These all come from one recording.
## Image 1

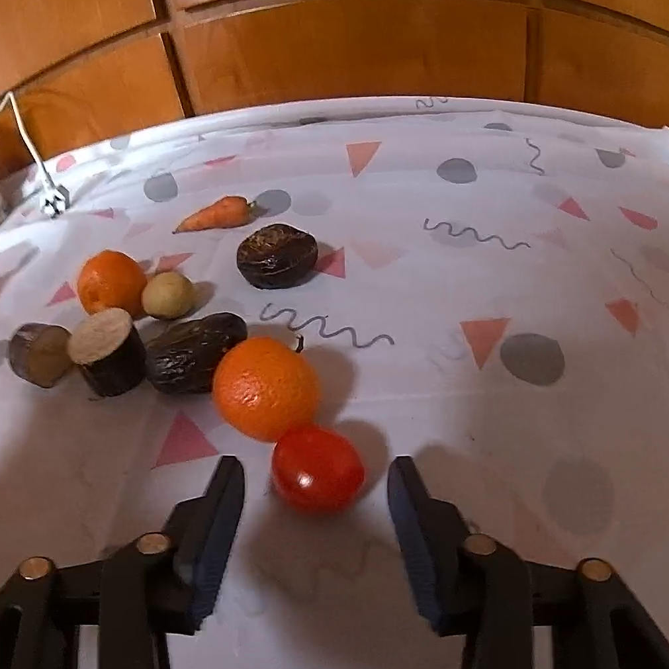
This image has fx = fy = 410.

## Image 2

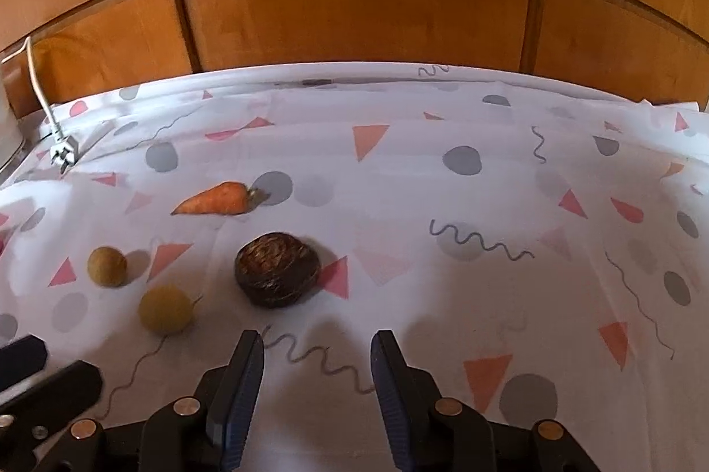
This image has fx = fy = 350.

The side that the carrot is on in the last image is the left.
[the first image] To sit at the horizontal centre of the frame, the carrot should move right.
